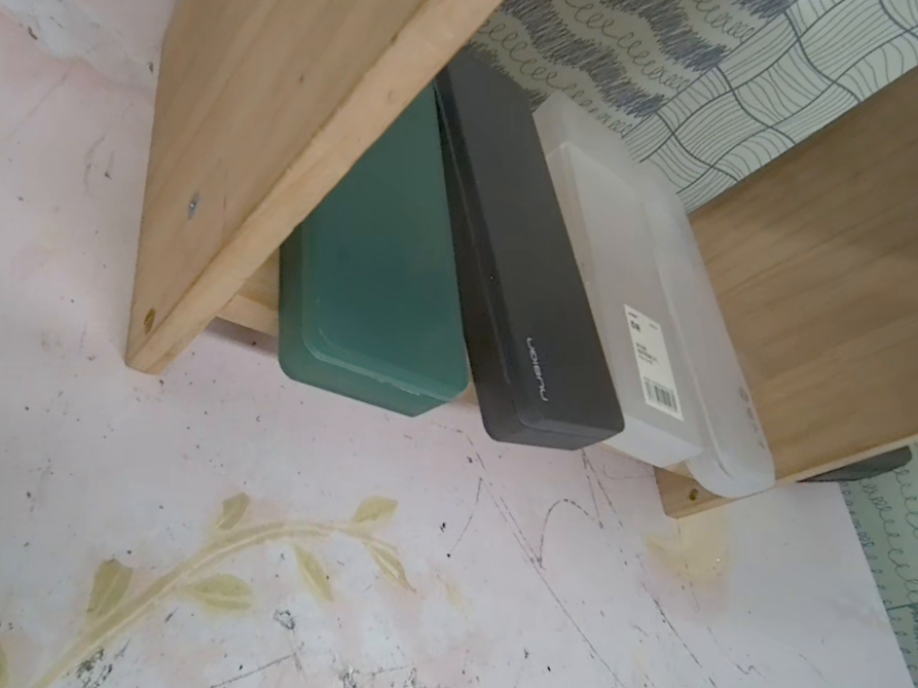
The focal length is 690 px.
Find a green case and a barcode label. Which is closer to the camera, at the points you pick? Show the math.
Green case: pixel (374, 346), depth ≈ 23.6 cm
Barcode label: pixel (649, 336), depth ≈ 36.5 cm
Depths: 23.6 < 36.5
Closer: green case
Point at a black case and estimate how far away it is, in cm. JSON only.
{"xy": [546, 393], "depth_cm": 28.5}
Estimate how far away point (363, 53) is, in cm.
16.9
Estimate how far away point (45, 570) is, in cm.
22.9
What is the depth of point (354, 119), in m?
0.18
